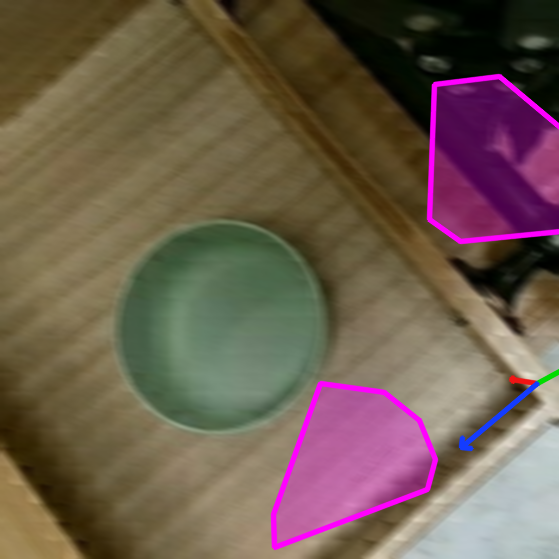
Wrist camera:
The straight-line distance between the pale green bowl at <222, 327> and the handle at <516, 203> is 7.2 inches.
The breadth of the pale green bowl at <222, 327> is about 4.5 inches.
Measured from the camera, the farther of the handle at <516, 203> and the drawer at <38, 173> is the drawer.
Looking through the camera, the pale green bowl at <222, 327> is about 16.6 inches away.
